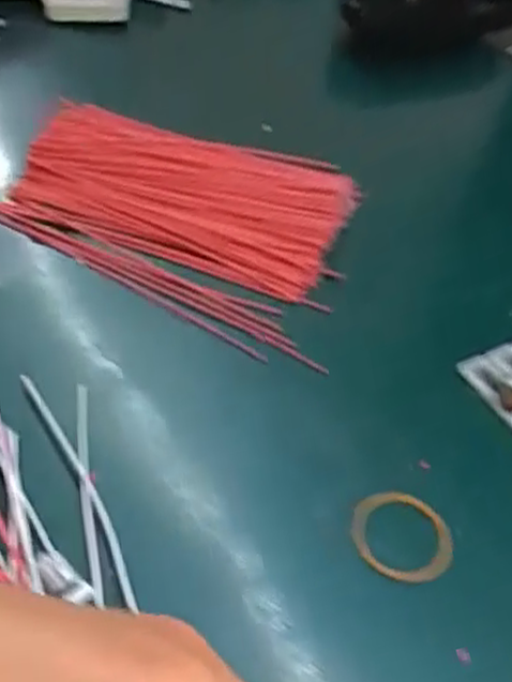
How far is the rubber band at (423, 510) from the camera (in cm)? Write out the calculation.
Endpoints: (351, 538), (452, 538)
Actual span ≈ 3.4 cm
Span in pixels = 452 - 351 = 101 px
Focal length ≈ 800 px
Depth = focal length · actual span / span in pixels = 800 · 3.4 / 101 = 26.9 cm
